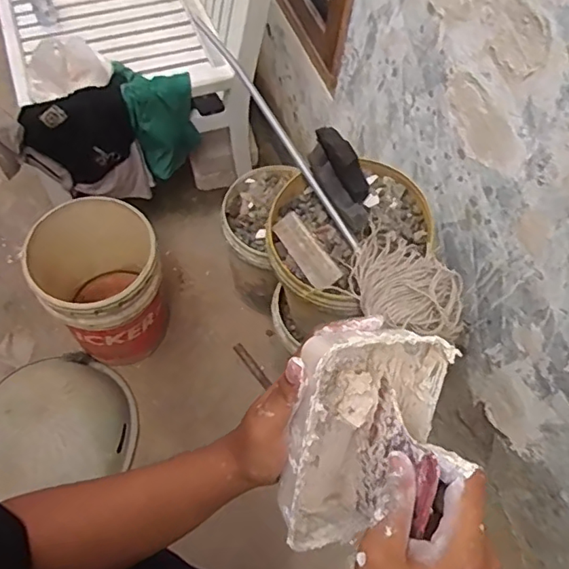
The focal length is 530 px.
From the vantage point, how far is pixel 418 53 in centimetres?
104.4

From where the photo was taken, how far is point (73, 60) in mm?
1580

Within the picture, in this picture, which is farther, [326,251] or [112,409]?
[112,409]

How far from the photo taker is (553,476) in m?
0.992

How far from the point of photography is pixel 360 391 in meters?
0.373

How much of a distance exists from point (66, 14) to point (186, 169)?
0.693 metres

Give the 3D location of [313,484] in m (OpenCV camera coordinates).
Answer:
(0.023, 0.160, 0.422)

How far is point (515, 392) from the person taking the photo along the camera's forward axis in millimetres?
1027

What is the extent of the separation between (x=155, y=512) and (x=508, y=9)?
832mm

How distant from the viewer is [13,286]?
1.725m

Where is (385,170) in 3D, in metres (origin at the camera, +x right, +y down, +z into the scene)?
(0.205, -0.232, 1.087)

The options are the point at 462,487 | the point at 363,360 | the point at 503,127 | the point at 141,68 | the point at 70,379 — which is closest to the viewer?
the point at 462,487

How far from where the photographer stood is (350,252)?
3.205 ft

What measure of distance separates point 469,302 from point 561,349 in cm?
24.1

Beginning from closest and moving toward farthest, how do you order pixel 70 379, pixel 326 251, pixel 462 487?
pixel 462 487 → pixel 326 251 → pixel 70 379

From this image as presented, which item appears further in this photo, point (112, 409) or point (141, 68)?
point (141, 68)

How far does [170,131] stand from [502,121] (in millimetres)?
992

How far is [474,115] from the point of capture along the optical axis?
3.087 feet

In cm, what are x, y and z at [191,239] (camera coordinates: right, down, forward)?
(-35.0, -17.0, 199.6)

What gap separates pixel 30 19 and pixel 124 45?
37.4 cm

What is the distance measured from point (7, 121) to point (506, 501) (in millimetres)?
1553

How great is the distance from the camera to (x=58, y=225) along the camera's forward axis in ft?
4.552

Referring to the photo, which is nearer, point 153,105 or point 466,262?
point 466,262
